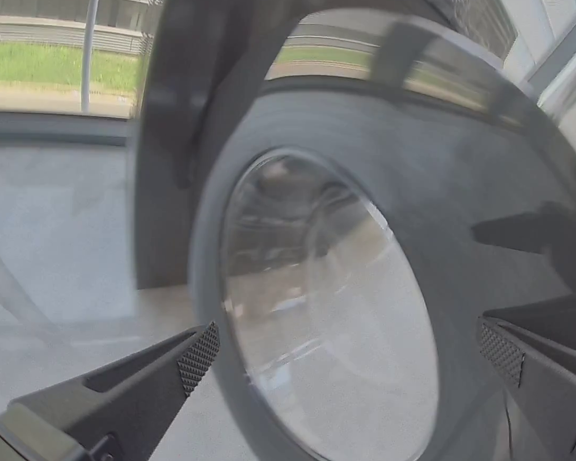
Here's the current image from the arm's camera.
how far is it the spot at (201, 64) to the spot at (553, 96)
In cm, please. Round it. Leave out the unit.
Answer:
240
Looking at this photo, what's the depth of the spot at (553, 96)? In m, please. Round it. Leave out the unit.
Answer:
1.27
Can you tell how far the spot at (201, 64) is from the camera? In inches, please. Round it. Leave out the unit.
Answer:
10
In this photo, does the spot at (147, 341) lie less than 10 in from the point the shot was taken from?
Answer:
No
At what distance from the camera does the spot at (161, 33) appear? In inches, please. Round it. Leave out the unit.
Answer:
8
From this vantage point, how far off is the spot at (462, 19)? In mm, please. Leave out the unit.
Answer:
274
